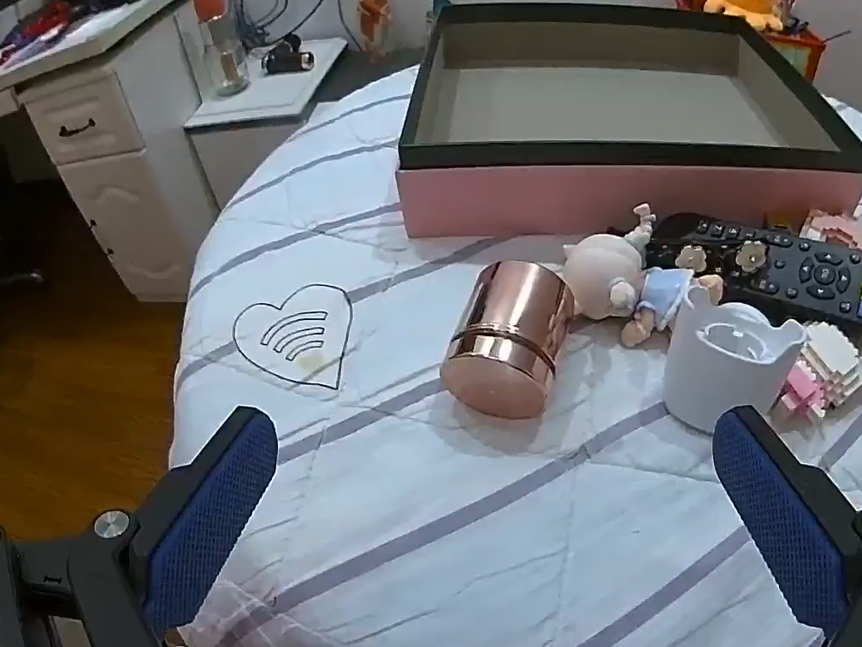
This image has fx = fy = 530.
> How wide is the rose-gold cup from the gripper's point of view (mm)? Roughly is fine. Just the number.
41
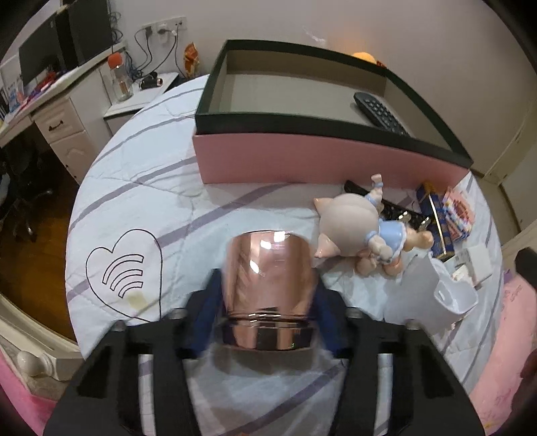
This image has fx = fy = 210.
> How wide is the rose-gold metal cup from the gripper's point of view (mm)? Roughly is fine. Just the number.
43
